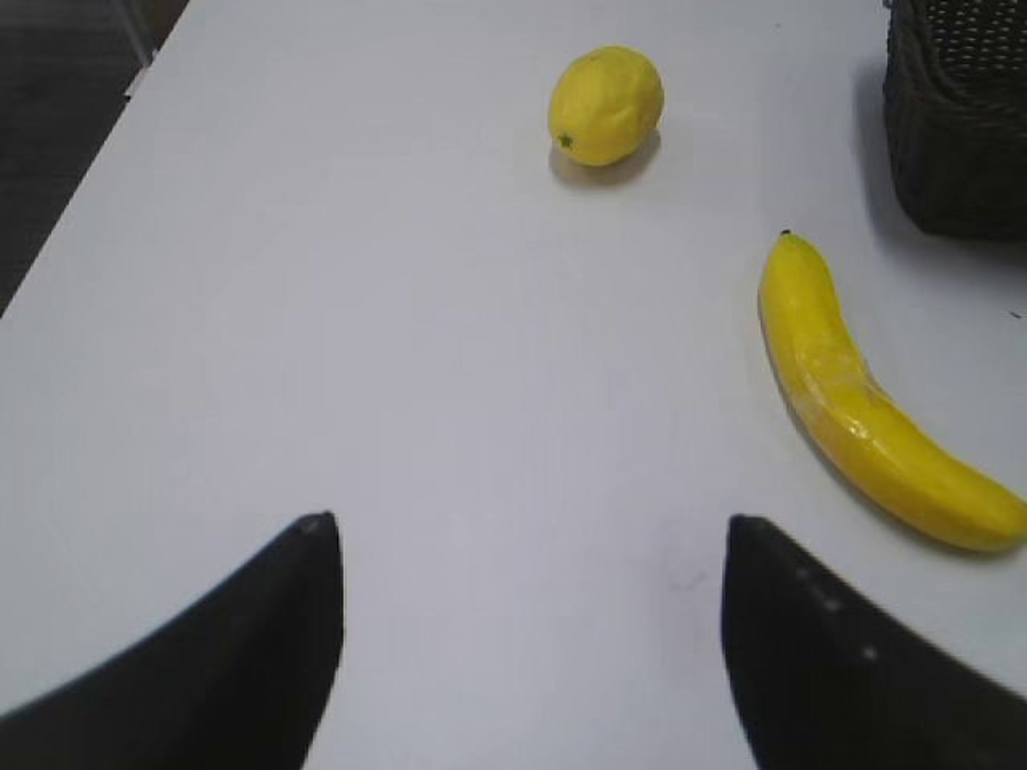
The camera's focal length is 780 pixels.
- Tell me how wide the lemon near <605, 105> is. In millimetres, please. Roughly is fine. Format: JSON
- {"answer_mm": 73}
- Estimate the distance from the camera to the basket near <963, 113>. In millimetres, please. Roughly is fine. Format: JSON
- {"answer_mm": 398}
